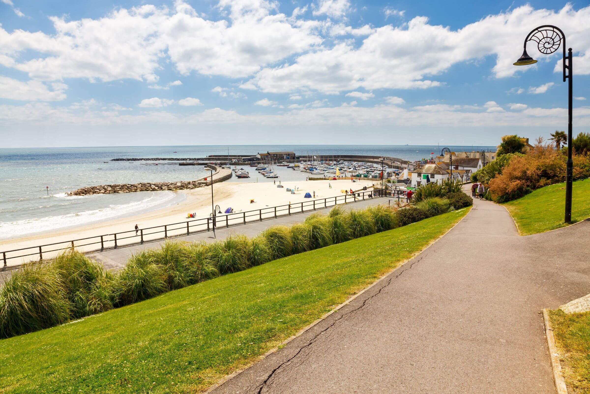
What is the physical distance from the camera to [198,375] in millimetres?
4641

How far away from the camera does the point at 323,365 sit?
4785 millimetres

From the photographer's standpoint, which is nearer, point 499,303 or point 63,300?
point 499,303

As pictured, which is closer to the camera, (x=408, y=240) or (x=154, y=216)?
(x=408, y=240)

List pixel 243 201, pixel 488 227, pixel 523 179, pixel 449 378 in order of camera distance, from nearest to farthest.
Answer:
pixel 449 378
pixel 488 227
pixel 523 179
pixel 243 201

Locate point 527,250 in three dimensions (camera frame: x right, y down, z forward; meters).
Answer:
(6.97, 1.59, 9.87)

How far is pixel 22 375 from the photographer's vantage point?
5531 millimetres

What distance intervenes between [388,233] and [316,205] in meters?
21.2

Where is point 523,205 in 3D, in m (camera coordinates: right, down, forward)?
(14.02, 0.49, 20.19)

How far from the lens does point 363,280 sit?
811cm

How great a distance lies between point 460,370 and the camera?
179 inches

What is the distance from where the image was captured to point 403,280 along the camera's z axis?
26.3 feet

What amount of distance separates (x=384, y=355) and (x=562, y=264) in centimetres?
638

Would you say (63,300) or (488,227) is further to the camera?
(488,227)

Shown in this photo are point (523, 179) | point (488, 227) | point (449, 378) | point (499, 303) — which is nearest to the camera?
point (449, 378)

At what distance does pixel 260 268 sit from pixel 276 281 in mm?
3653

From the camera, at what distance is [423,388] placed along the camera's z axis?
417cm

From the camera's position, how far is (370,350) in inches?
201

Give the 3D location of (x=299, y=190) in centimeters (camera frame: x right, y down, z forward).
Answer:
(82, -122, 5947)

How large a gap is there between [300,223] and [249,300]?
9.56 m

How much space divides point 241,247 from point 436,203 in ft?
48.4

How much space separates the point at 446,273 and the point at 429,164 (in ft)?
180

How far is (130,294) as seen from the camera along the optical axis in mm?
10938
